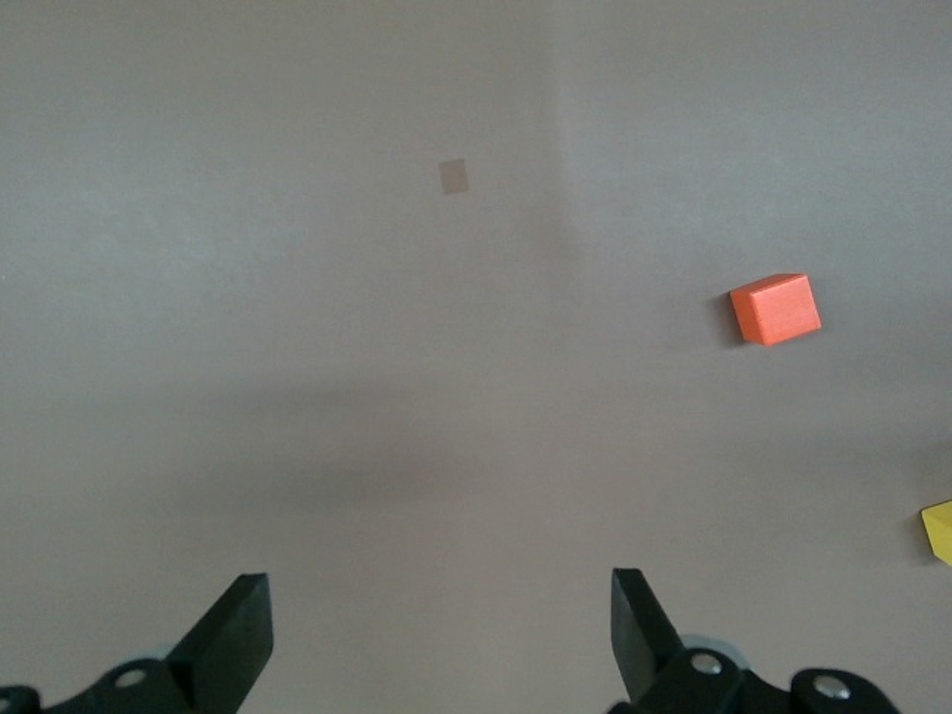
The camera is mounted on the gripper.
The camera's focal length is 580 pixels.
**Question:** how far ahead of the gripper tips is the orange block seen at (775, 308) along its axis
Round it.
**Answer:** 33 cm in the pointing direction.

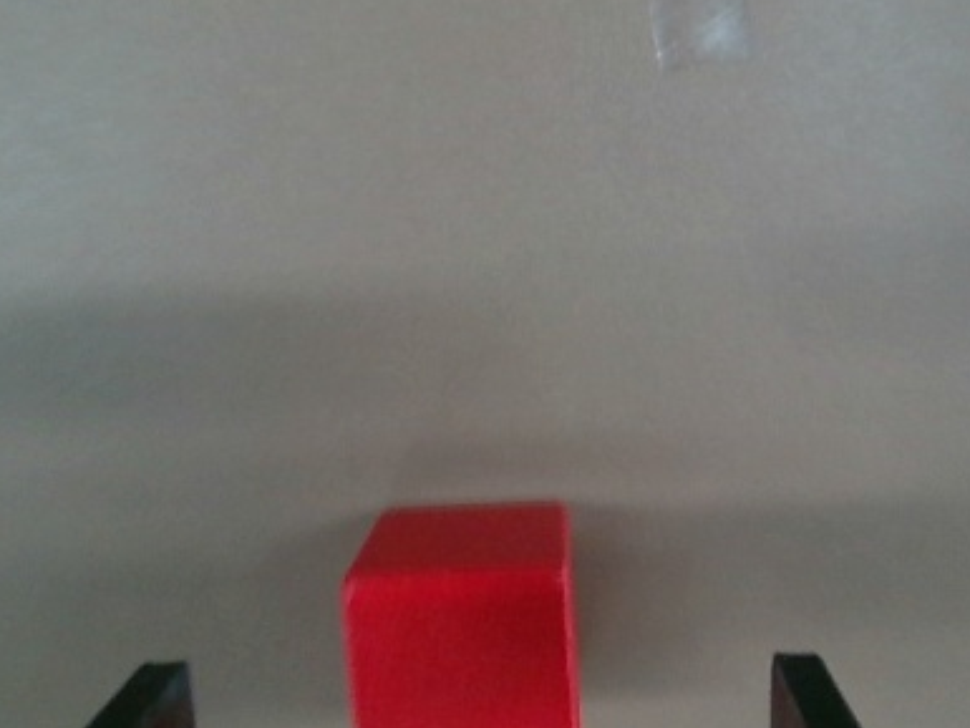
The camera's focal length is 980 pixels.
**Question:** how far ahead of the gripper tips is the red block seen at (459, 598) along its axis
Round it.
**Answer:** 4 cm in the pointing direction.

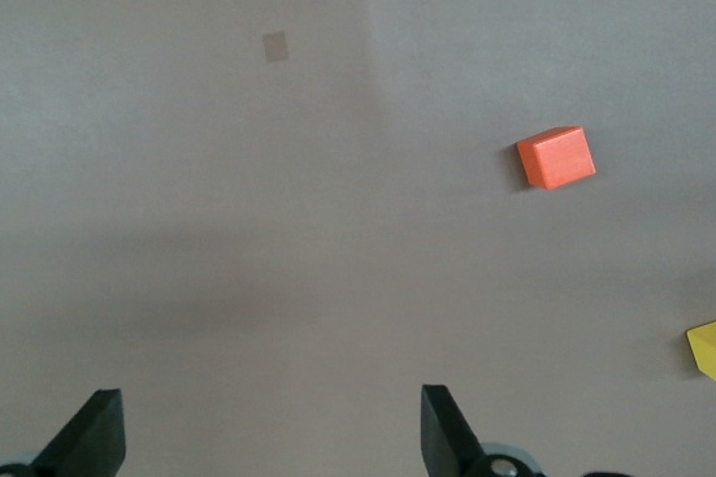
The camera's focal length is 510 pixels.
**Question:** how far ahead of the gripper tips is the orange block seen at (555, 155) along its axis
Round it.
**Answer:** 33 cm in the pointing direction.

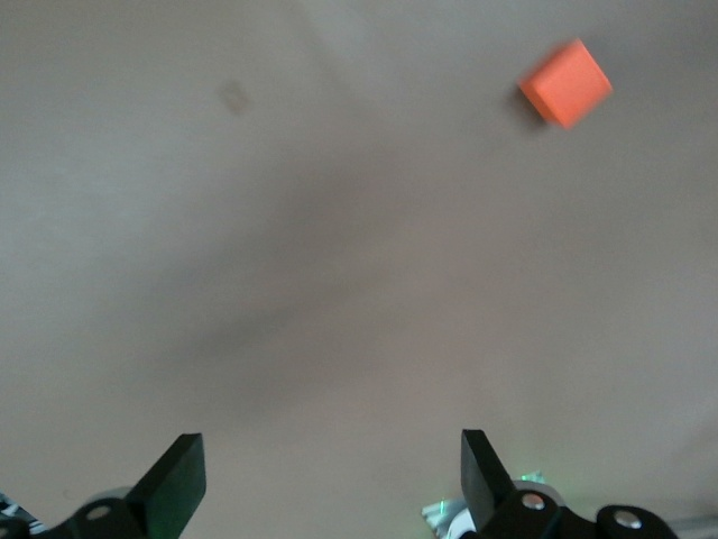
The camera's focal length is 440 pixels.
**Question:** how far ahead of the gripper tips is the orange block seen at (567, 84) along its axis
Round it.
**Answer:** 23 cm in the pointing direction.

